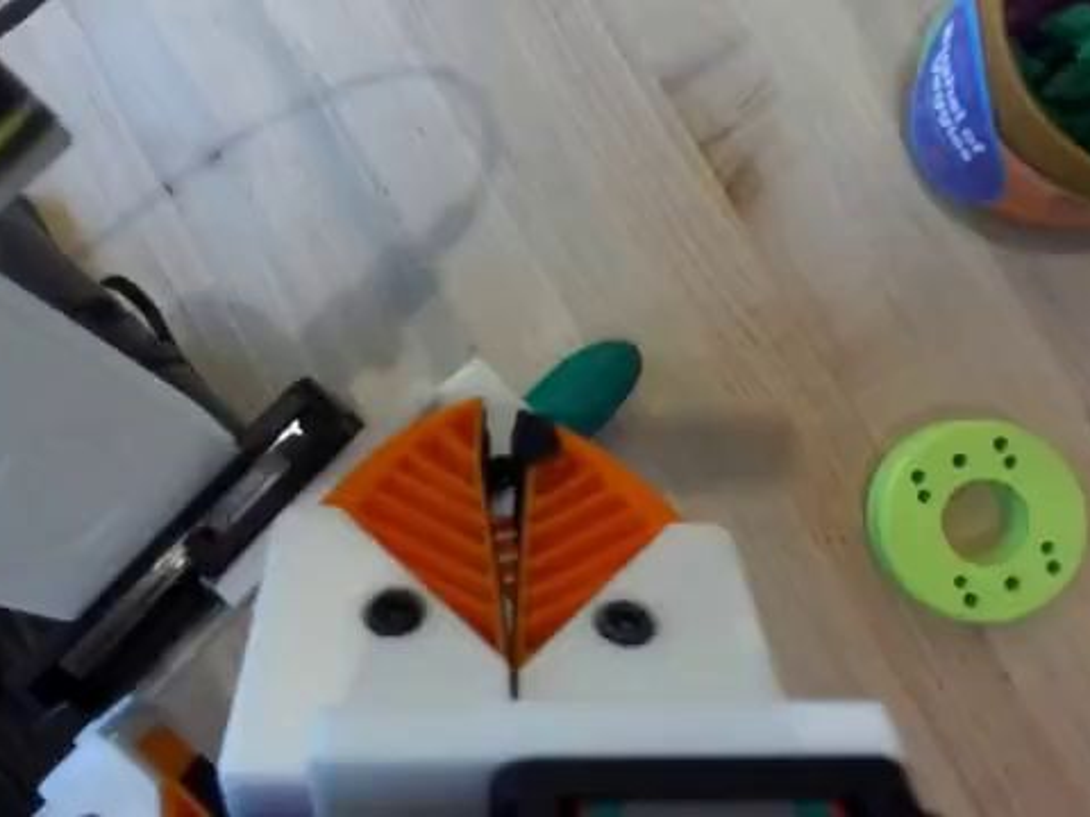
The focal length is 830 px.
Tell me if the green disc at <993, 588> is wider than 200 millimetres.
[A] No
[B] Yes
[A]
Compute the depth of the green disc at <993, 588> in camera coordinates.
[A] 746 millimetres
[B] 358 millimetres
[B]
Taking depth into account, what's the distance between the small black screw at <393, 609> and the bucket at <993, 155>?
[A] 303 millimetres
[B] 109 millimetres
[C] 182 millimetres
[A]
